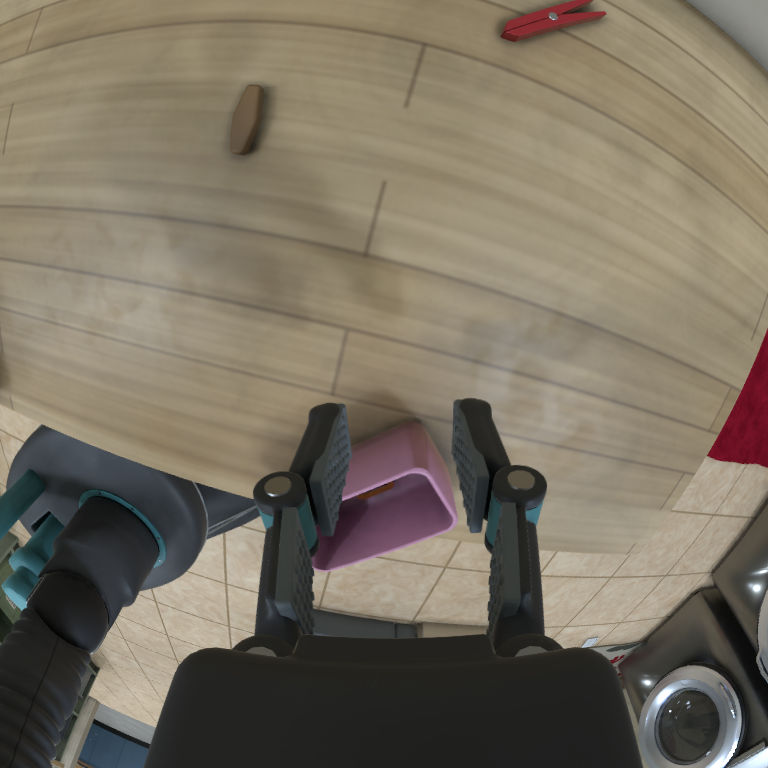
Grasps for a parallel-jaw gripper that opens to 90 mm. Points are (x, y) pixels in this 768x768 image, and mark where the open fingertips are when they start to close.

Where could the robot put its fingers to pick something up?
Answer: [[220, 120], [281, 122]]

